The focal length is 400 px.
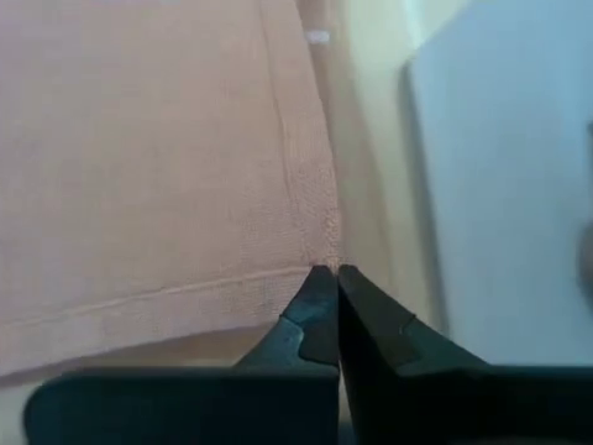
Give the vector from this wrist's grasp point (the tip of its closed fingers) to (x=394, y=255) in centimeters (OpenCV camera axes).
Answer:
(3.7, -0.3, 8.7)

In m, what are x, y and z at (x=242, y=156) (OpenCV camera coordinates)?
(-0.022, -0.027, 0.166)

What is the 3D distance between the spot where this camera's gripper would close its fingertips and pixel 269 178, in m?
0.070

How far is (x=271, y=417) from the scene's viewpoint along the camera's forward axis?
3.5cm

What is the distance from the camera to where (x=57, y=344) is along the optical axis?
14.8 centimetres

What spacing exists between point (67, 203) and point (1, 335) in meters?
0.053

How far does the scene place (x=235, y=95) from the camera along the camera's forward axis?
17.0 cm

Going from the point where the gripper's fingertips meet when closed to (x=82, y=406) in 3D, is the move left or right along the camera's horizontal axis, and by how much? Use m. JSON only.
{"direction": "left", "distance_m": 0.030}

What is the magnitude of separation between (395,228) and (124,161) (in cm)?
12.7

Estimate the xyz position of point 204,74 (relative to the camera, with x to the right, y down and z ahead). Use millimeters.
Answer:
(-39, -62, 170)

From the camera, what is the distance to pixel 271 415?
0.114 feet

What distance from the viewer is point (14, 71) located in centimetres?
16.0

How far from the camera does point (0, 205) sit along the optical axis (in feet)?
0.502

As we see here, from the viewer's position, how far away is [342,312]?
0.280 ft

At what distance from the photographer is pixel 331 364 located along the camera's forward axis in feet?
0.194

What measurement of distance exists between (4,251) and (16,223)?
0.037 feet

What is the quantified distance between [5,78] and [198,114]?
76 mm

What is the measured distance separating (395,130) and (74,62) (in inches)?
5.83

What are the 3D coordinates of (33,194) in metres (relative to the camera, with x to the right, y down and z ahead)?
(-0.101, -0.011, 0.155)

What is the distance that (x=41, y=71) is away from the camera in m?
0.161

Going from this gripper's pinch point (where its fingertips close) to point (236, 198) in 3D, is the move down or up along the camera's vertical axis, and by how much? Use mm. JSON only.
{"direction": "up", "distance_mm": 28}

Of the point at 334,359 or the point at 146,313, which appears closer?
the point at 334,359

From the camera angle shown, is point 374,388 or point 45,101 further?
point 45,101

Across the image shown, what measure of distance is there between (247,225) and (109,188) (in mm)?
56

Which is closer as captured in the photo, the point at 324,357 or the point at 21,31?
the point at 324,357
